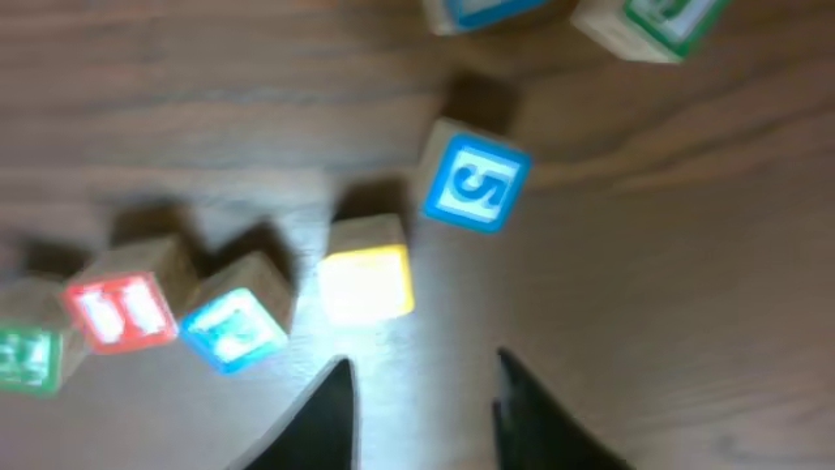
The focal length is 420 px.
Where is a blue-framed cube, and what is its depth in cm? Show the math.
Pixel: (230, 330)
Edges: (199, 352), (269, 312)
Apparent span = sqrt((269 - 199)**2 + (352 - 312)**2) = 81 px
True span ~ 3.1 cm
Depth = focal length * true span / apparent span = 420 * 3.1 / 81 = 16.1 cm
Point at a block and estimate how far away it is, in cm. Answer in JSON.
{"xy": [128, 294], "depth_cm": 14.9}
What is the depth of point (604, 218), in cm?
19.4
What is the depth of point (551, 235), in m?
0.194
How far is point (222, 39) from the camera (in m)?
0.145
